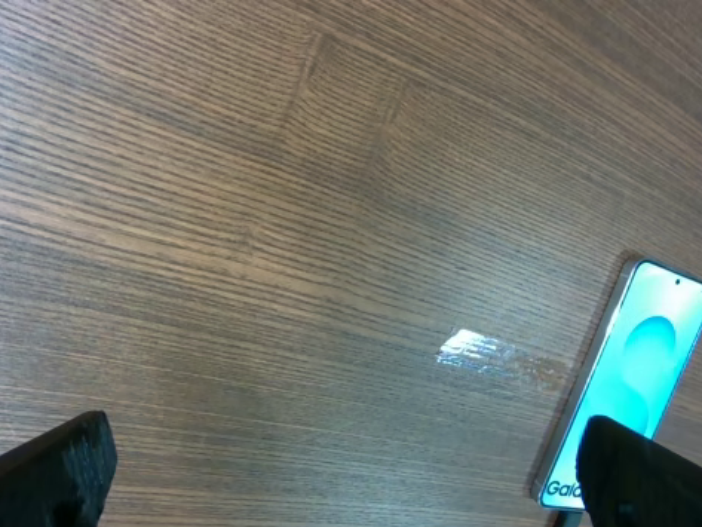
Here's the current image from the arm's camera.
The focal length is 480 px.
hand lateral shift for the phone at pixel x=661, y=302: 7 in right
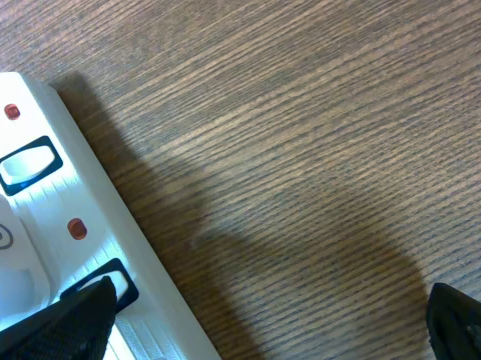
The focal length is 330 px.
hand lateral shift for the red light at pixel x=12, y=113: 4 in left
